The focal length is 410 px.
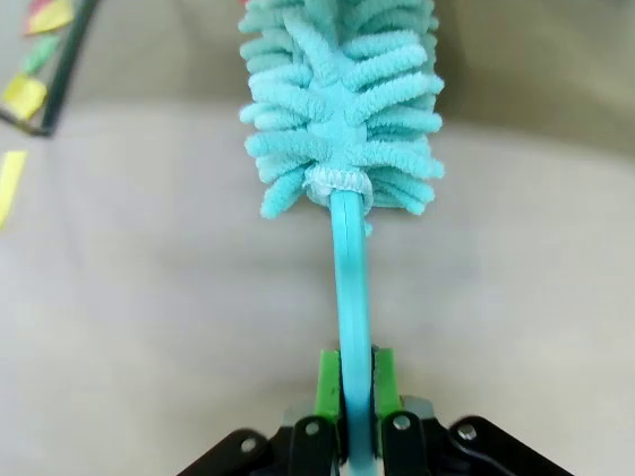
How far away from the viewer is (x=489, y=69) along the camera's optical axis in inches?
7.49

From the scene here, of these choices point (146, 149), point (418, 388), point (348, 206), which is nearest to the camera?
point (348, 206)

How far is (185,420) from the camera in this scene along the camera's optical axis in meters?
0.177

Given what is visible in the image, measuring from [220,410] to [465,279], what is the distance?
12.9cm

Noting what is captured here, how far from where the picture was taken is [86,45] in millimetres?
205

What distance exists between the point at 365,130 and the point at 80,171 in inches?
6.13

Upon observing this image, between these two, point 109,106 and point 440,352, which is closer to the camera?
point 440,352

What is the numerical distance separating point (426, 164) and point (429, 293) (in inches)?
2.65

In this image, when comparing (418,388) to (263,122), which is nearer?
(263,122)

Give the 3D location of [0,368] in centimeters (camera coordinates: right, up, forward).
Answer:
(-19.1, -7.5, 18.5)

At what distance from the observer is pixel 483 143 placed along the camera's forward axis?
18.6 centimetres

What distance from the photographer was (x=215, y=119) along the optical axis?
19.4 cm

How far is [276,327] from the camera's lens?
0.591ft

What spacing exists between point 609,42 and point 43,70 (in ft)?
1.168

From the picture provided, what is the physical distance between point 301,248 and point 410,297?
0.053m

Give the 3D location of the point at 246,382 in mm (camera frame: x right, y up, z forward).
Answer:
(-33, -66, 178)

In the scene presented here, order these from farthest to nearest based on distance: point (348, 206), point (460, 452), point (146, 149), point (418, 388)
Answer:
1. point (146, 149)
2. point (418, 388)
3. point (348, 206)
4. point (460, 452)

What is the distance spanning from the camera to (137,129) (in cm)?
19.5

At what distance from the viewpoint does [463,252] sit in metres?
0.180

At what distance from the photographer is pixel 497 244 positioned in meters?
0.179

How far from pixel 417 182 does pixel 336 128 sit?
0.036 metres

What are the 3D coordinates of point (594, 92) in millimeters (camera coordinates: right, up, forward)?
(157, 85, 186)

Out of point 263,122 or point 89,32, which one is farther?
point 89,32
